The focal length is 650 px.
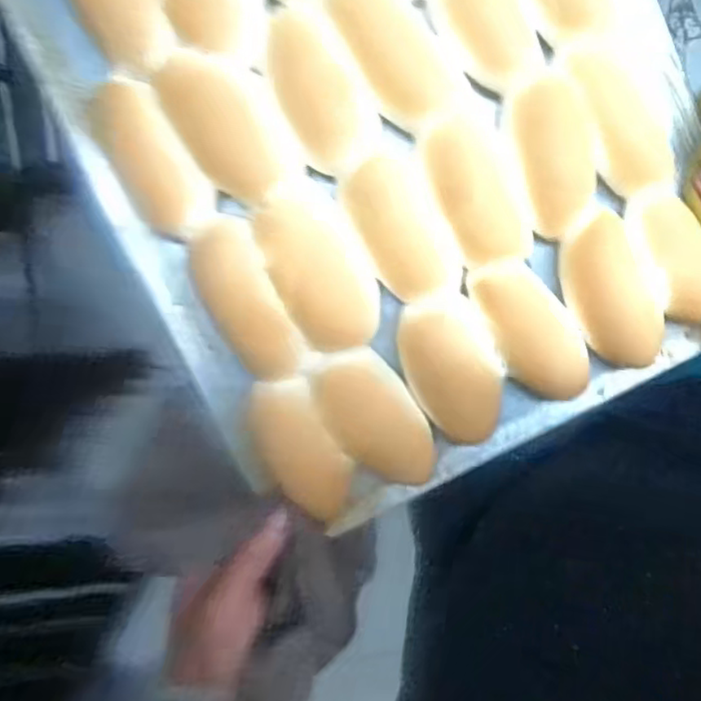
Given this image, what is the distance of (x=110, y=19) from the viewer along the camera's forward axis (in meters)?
0.320

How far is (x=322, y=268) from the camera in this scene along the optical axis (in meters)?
0.349

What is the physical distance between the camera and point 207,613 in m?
0.415

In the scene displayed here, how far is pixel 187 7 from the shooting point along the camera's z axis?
321 mm

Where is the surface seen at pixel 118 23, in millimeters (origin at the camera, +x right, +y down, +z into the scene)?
(-109, -159, 321)

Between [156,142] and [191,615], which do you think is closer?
[156,142]

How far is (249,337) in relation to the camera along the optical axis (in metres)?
0.371

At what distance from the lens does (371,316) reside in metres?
0.364

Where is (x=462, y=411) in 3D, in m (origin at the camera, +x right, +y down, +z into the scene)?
(0.067, 0.033, 0.382)

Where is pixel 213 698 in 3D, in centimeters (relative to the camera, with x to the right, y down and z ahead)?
(-6.3, 17.7, 41.1)

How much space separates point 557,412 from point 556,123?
176 millimetres

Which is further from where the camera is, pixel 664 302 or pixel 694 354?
pixel 694 354

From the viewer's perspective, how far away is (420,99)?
0.335 metres

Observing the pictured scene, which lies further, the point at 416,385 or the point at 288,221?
the point at 416,385

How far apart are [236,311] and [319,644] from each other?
0.179 metres

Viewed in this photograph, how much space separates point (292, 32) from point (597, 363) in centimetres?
25.8

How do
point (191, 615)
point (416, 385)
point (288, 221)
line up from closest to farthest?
point (288, 221) → point (416, 385) → point (191, 615)

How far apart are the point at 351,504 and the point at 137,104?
24.4cm

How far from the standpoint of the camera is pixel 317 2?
1.029 ft

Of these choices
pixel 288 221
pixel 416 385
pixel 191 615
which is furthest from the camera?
pixel 191 615

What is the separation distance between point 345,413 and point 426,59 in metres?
0.194

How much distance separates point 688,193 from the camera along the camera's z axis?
348 mm

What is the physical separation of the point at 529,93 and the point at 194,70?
0.560ft
